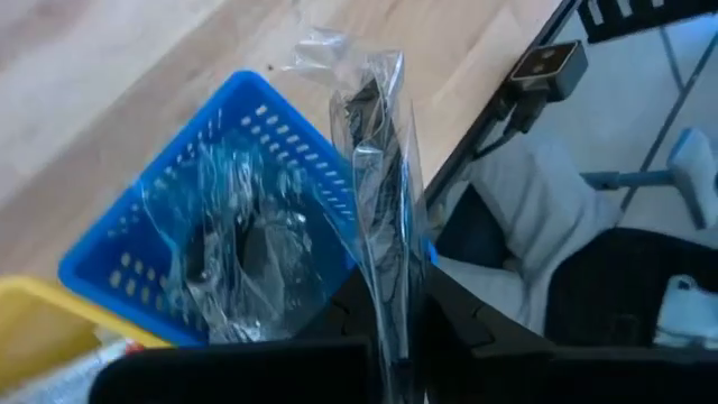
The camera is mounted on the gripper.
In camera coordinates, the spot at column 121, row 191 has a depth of 7.4 in.
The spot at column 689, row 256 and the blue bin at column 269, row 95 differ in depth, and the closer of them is the blue bin at column 269, row 95.
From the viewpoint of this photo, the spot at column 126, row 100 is 7.3 in away.
